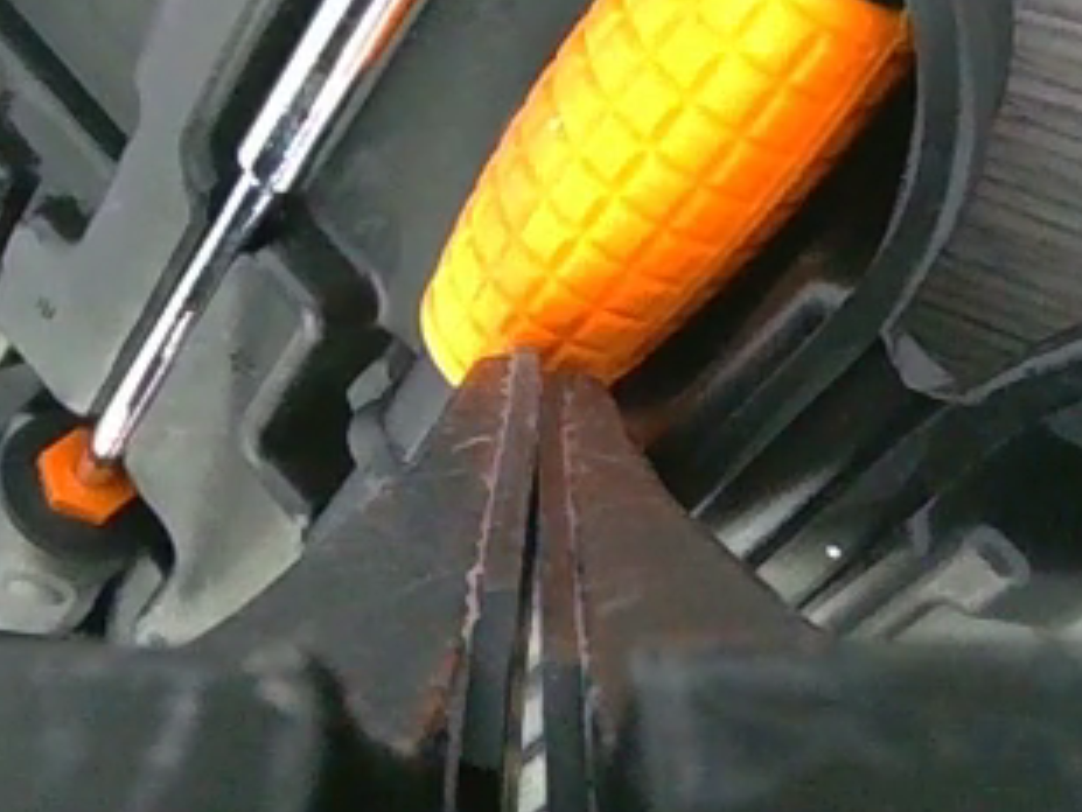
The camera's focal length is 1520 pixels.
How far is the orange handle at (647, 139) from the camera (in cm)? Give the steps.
Physical size ~ 2.4 cm
Edge pixels: (553, 60), (770, 242)
Size in the image = sqrt((770 - 553)**2 + (242 - 60)**2) = 283 px
Depth = focal length * physical size / size in the image = 1520 * 2.4 / 283 = 12.9 cm
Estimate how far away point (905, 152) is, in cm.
12.8
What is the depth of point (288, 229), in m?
0.177
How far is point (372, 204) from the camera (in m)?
0.168
